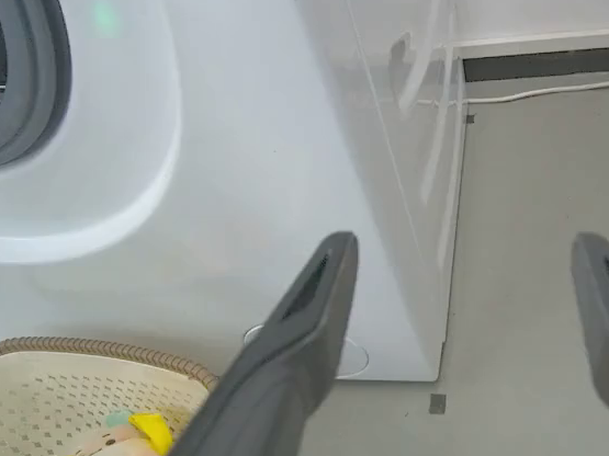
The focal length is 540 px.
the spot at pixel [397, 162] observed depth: 0.384 meters
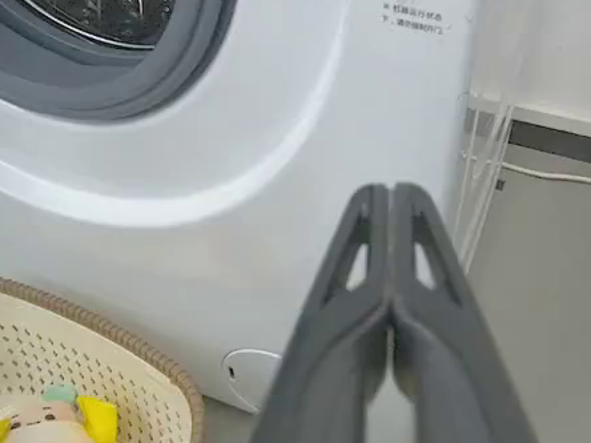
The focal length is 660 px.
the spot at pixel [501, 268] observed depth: 0.775 meters
